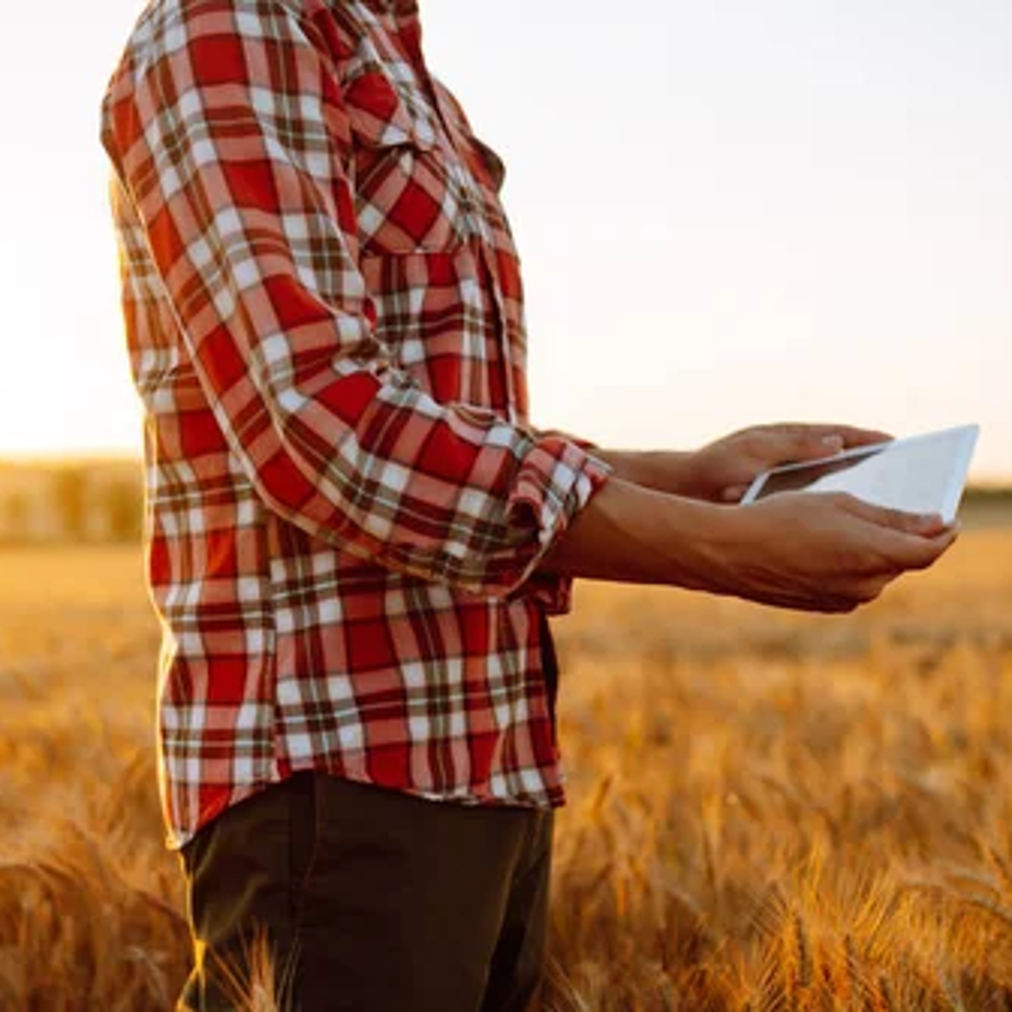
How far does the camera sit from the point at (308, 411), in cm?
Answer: Approximately 156.1 centimeters.
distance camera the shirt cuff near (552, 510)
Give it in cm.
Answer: About 155.5 centimeters from the camera.
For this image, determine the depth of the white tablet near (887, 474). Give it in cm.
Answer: I'd estimate 170.3 centimeters.
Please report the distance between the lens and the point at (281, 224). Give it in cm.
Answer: 159.1 centimeters, roughly.
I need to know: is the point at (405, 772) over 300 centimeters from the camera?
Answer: No.
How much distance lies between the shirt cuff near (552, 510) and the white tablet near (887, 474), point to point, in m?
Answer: They're about 0.341 meters apart.
